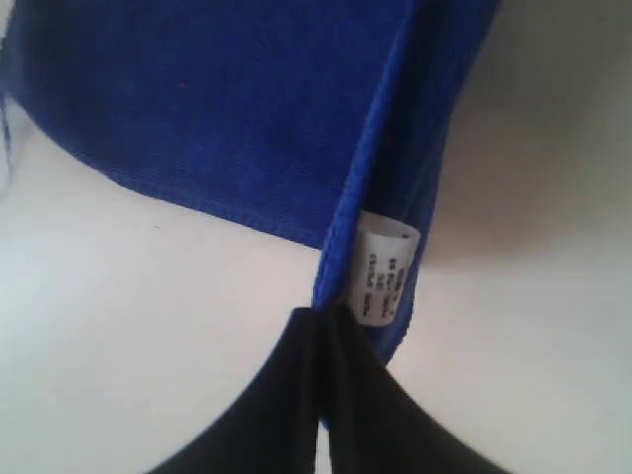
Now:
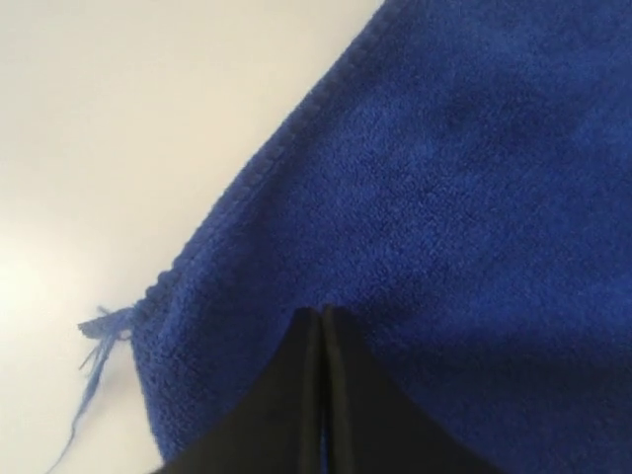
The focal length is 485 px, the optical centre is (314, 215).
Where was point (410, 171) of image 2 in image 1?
out of view
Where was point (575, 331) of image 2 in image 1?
out of view
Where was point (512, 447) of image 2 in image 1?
[196, 17]
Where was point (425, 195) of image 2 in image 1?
out of view
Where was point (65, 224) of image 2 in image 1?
out of view
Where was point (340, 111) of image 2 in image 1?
out of view
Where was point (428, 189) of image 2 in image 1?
out of view
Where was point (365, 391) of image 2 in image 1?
on the gripper
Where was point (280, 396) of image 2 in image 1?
on the gripper
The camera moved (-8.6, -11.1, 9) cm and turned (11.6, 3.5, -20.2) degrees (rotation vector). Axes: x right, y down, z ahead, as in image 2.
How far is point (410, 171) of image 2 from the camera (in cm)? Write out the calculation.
Same point in image 1: out of view, so can't triangulate
Depth by eye ≈ 13.0 cm
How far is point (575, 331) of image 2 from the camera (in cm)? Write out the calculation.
Same point in image 1: out of view, so can't triangulate
Depth by eye ≈ 12.1 cm
